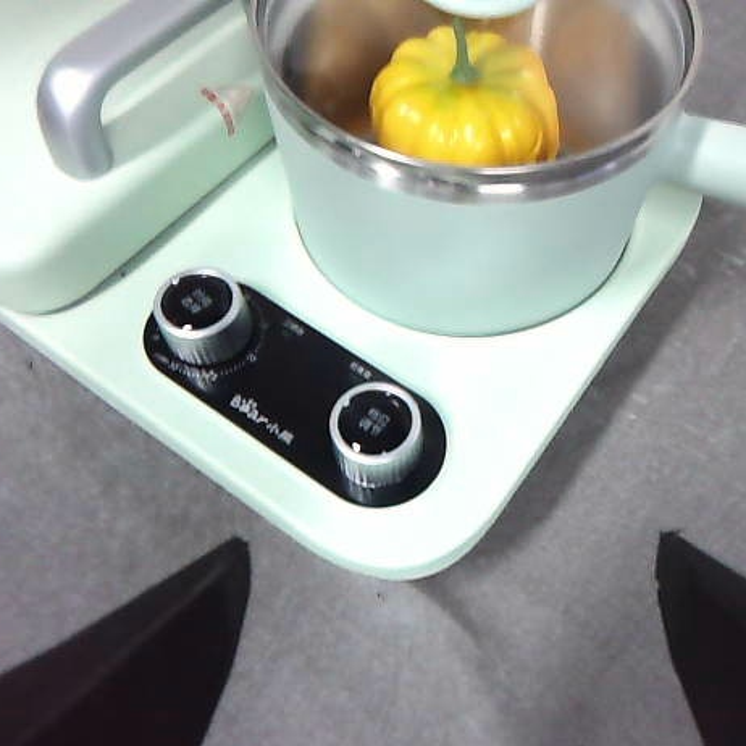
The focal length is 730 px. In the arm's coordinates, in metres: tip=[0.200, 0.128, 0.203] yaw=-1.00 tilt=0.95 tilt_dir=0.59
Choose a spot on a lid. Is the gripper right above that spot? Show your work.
Lid: pixel (28, 234)
Going straight down, the gripper lands at: (457, 729)
Error right in the image: about -0.162 m
Error up in the image: about 0.154 m
Image right, in the arm's axes = (cos(yaw), sin(yaw)) = (cos(-1.00), sin(-1.00)) = (0.540, -0.841)
Image up, in the arm's axes = (-sin(yaw), cos(yaw)) = (0.841, 0.540)
Move = error right * image right + error up * image up = -0.162 * (0.540, -0.841) + 0.154 * (0.841, 0.540) = (0.042, 0.219) m
Goal = tip + move = (0.200, 0.128) + (0.042, 0.219) = (0.242, 0.347) m
Length of the move = sqrt(0.042^2 + 0.219^2) = 0.223 m
Lined up (within 0.02 m)? 0.223 >= 0.02, so no
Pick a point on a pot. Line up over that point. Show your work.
Pot: pixel (465, 251)
Going straight down, the gripper lands at: (457, 729)
Error right in the image: about 0.002 m
Error up in the image: about 0.135 m
Image right, in the arm's axes = (cos(yaw), sin(yaw)) = (cos(-1.00), sin(-1.00)) = (0.540, -0.841)
Image up, in the arm's axes = (-sin(yaw), cos(yaw)) = (0.841, 0.540)
Move = error right * image right + error up * image up = 0.002 * (0.540, -0.841) + 0.135 * (0.841, 0.540) = (0.115, 0.071) m
Goal = tip + move = (0.200, 0.128) + (0.115, 0.071) = (0.315, 0.199) m
Length of the move = sqrt(0.115^2 + 0.071^2) = 0.135 m
Lined up before the move (within 0.02 m)? 0.135 >= 0.02, so no
